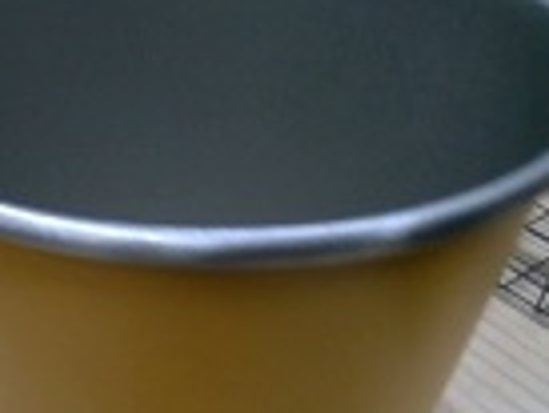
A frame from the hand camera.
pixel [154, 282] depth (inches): 2.8
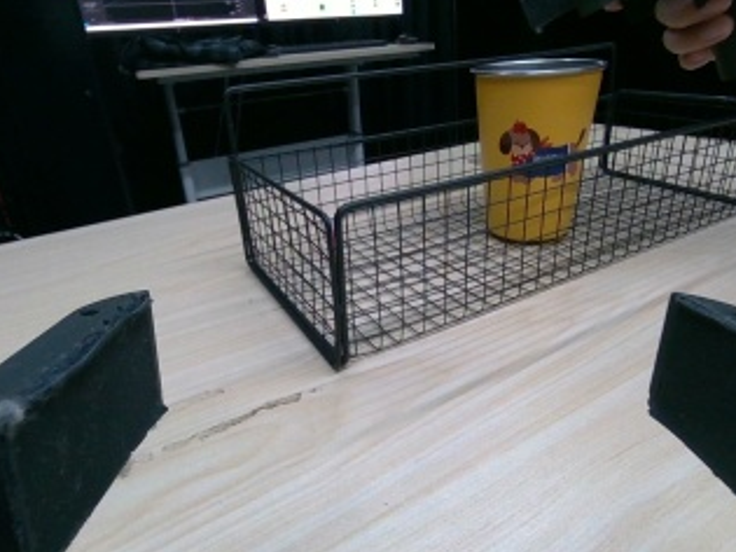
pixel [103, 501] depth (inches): 7.1
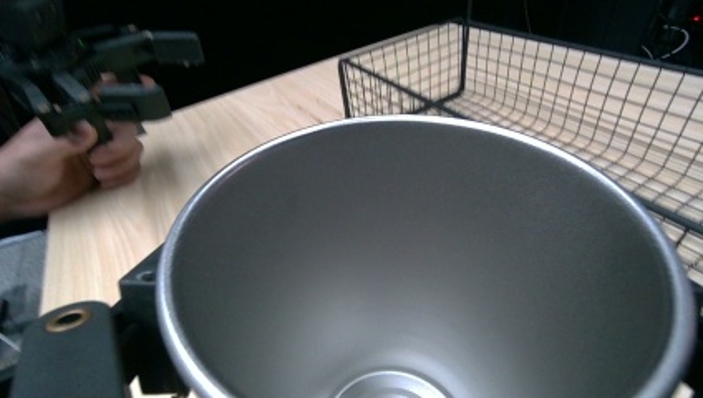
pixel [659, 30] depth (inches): 52.9
